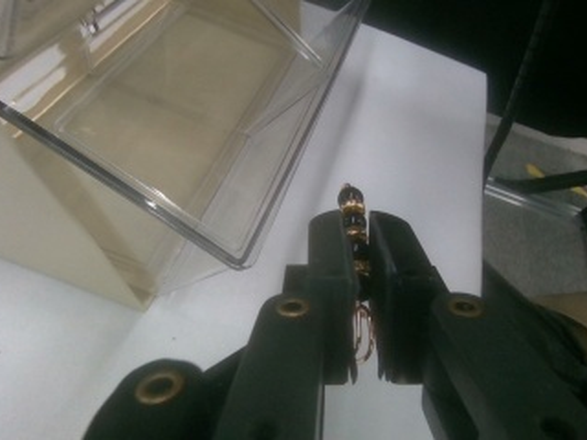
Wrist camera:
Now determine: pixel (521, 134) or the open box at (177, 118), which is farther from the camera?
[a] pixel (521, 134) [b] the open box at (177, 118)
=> a
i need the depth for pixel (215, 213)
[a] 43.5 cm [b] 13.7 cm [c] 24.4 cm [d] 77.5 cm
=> c
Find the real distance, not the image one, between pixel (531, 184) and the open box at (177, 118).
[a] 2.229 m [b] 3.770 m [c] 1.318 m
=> c
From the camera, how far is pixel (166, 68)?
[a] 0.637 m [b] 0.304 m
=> b
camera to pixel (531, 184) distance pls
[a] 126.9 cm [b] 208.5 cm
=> a
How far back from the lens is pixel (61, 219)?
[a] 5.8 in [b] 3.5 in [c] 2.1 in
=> a
